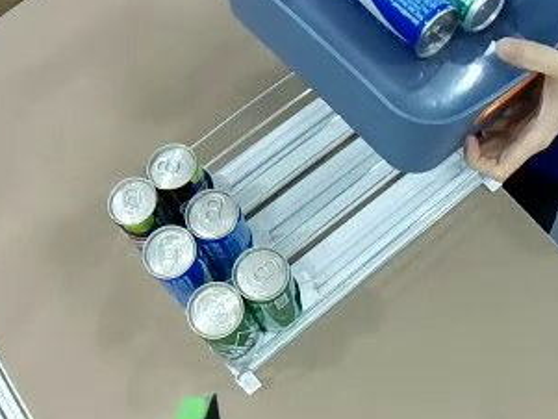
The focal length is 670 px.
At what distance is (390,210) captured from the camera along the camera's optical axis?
2.486 feet

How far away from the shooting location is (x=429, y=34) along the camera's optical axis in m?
0.535

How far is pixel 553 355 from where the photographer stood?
673 millimetres

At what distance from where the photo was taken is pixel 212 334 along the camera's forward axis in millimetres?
588

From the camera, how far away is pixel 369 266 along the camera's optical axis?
735mm

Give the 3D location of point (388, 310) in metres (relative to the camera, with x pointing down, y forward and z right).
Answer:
(0.109, 0.715, 0.116)

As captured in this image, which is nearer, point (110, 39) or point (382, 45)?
point (382, 45)

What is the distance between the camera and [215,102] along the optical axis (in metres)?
0.849

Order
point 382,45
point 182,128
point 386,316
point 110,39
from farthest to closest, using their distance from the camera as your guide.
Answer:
point 110,39 → point 182,128 → point 386,316 → point 382,45

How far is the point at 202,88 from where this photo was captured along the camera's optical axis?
860 millimetres

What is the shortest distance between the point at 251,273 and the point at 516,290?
0.304m

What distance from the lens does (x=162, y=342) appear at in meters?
0.734

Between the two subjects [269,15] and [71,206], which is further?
[71,206]

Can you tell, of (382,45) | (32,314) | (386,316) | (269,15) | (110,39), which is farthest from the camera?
(110,39)

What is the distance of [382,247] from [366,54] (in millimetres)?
245

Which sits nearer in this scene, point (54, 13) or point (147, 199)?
point (147, 199)

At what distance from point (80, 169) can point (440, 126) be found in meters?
0.524

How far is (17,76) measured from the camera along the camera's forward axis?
0.910 m

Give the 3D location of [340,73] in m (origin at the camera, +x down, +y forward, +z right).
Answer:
(-0.100, 0.491, 0.043)

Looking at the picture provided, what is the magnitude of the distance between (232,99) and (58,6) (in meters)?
0.341

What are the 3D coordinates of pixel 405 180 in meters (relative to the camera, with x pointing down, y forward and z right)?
(-0.033, 0.769, 0.144)

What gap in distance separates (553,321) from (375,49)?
35.7cm

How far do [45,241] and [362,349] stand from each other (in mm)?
405
